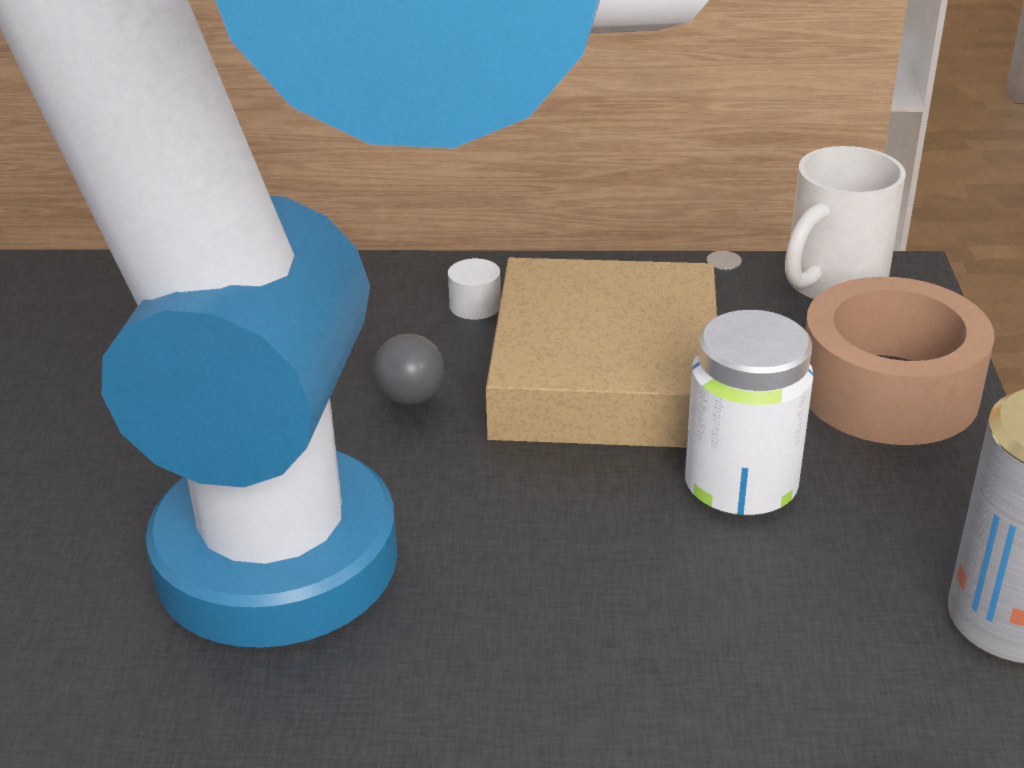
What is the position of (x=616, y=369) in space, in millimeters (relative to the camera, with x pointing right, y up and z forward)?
(60, 8, 807)

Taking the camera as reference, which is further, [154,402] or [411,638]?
[411,638]

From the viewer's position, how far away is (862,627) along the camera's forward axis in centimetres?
69.1

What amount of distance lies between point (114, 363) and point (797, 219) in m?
0.489

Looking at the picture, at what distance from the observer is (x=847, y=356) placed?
797 mm

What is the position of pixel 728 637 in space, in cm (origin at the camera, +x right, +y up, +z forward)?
(10.6, -12.4, 68.7)

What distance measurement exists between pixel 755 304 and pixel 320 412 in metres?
0.397

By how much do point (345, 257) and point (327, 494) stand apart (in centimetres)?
11.7

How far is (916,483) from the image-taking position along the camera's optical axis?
2.558 ft

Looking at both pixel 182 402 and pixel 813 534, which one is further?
pixel 813 534

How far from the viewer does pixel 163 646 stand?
68.9cm

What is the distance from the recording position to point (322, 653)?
68.3 cm

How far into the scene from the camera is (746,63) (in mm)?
1175

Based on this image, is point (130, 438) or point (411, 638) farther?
point (411, 638)

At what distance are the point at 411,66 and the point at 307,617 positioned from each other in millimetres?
395

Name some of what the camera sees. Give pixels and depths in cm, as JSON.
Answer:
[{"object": "coin", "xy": [724, 260], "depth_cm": 97.5}, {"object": "ball", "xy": [408, 369], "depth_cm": 81.9}]

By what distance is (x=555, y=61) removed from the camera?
0.331 m

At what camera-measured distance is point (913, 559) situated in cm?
73.0
